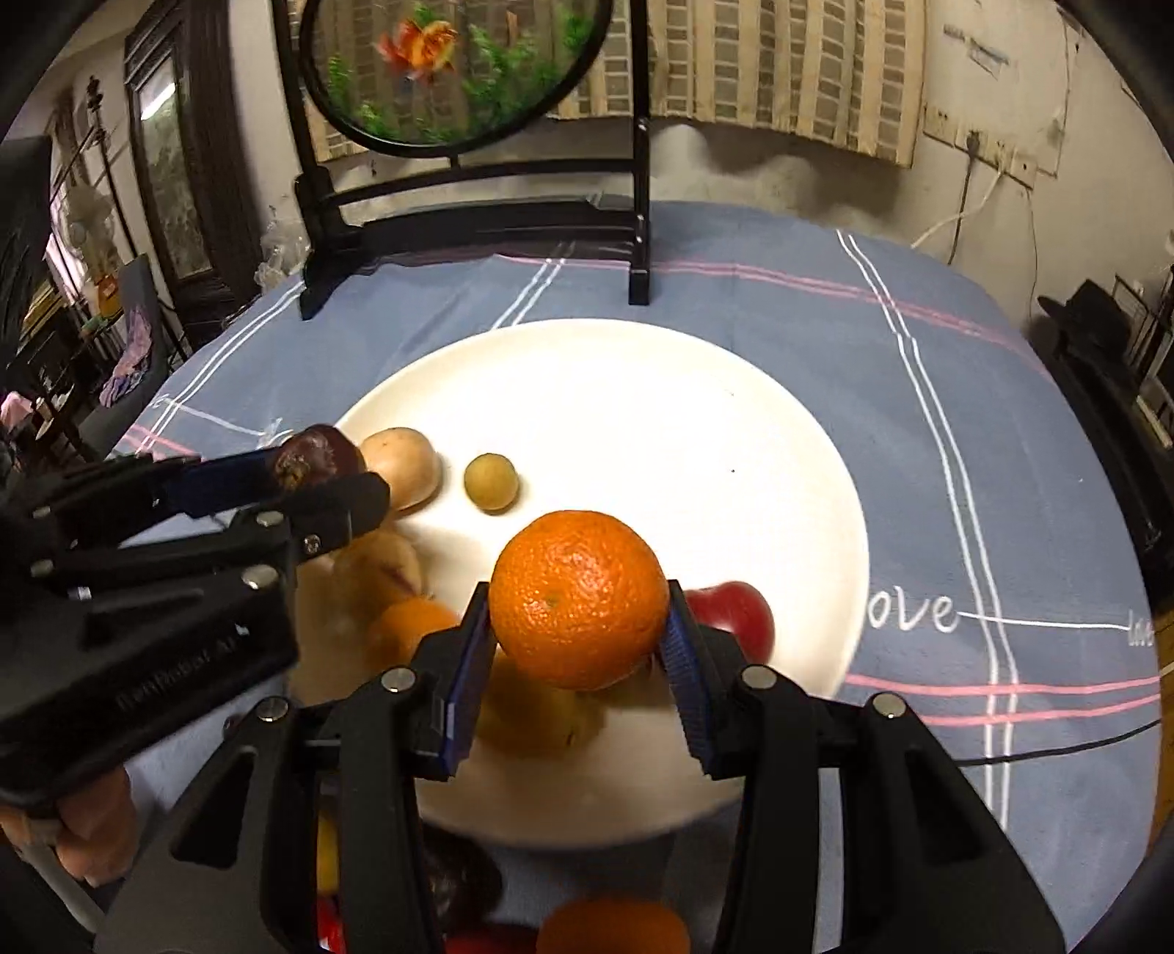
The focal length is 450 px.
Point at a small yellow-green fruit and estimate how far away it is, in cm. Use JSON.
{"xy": [491, 480], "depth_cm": 19.4}
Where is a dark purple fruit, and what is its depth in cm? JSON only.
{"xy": [315, 455], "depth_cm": 12.6}
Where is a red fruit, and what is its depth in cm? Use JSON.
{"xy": [737, 613], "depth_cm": 12.9}
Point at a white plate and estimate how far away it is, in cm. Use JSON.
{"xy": [660, 412], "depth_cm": 23.5}
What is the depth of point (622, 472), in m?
0.22
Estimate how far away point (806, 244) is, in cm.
38.2
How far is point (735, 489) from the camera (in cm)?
20.6
